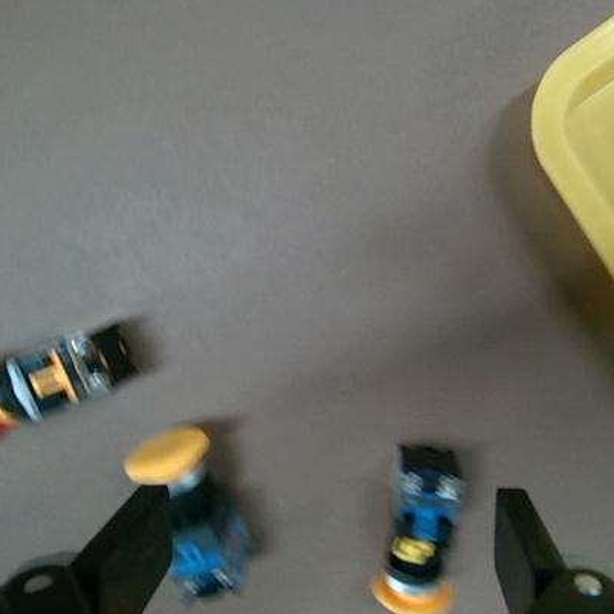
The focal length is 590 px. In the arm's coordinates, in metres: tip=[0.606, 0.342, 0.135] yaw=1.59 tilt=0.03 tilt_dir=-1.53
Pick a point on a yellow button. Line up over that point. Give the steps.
Yellow button: pixel (158, 462)
Spot straight below the gripper: (363, 377)
Error right in the picture ≈ -0.095 m
Error up in the picture ≈ -0.031 m
Picture right, in the arm's axes = (cos(yaw), sin(yaw)) = (cos(1.59), sin(1.59)) = (-0.019, 1.000)
Picture up, in the arm's axes = (-sin(yaw), cos(yaw)) = (-1.000, -0.019)
Move = error right * picture right + error up * picture up = -0.095 * (-0.019, 1.000) + (-0.031) * (-1.000, -0.019) = (0.033, -0.094) m
New position = tip + move = (0.606, 0.342) + (0.033, -0.094) = (0.639, 0.248) m
Length of the move = sqrt(0.033^2 + (-0.094)^2) = 0.100 m
Lined up before moving (within 0.02 m)? 0.100 >= 0.02, so no
